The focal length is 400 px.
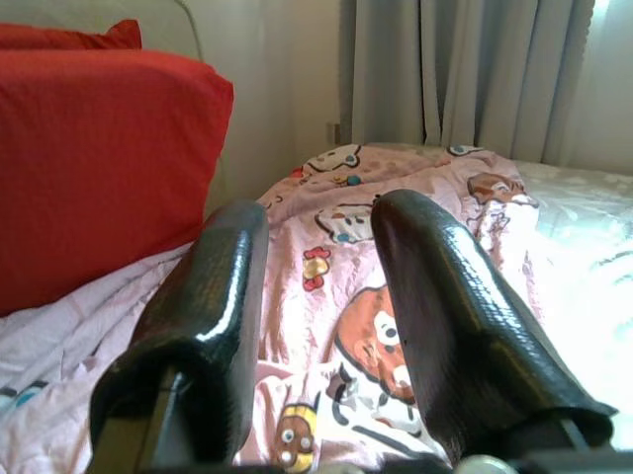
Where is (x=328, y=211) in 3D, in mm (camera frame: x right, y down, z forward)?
(34, -52, 954)

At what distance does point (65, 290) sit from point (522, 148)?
4.231 feet

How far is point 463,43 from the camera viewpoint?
3.854 feet

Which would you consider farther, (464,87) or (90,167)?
(464,87)

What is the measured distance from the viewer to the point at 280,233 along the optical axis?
0.873m

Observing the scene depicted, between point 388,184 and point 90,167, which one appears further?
point 388,184

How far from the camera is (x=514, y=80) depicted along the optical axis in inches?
46.32

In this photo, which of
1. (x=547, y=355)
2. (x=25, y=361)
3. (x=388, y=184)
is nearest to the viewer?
(x=547, y=355)

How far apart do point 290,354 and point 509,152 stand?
3.509ft

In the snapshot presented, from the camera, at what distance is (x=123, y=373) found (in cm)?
6.2

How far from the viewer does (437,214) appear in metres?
0.078

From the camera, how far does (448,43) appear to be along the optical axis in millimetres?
1223

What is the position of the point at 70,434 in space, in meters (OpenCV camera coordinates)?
(-0.301, 0.248, 0.489)

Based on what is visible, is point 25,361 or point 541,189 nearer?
point 25,361

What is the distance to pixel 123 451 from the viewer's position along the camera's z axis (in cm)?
5.5

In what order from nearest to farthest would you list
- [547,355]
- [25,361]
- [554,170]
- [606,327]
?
[547,355]
[25,361]
[606,327]
[554,170]

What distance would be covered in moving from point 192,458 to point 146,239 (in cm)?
74.7

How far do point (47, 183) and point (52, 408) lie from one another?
0.293m

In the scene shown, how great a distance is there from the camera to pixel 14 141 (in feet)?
1.558

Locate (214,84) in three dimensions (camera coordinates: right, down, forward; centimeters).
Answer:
(-17.1, -25.4, 67.6)

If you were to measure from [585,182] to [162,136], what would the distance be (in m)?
1.112

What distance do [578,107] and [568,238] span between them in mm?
522

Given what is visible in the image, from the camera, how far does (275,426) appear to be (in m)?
0.437
